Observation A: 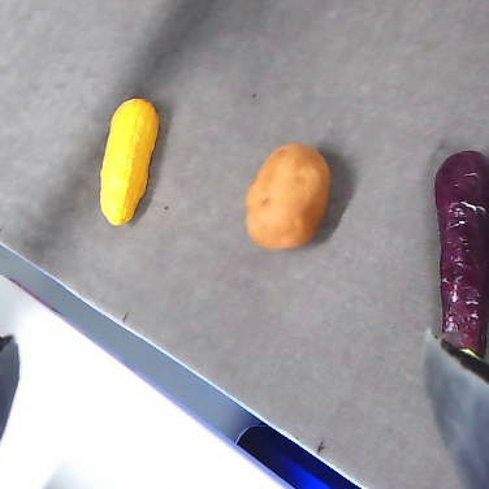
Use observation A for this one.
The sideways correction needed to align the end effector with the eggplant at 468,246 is sixteen centimetres to the right.
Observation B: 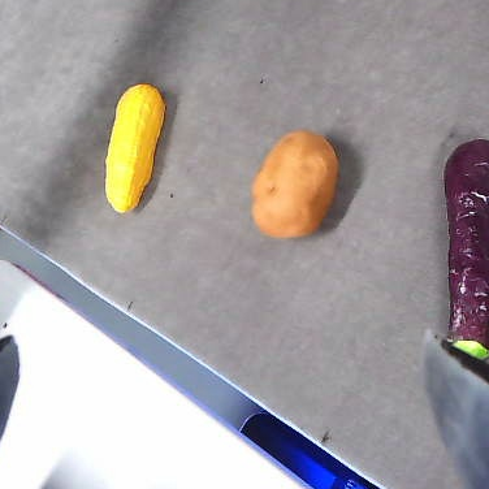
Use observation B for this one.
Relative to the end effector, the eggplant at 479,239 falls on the right.
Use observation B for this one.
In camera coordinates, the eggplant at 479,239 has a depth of thirty-nine centimetres.
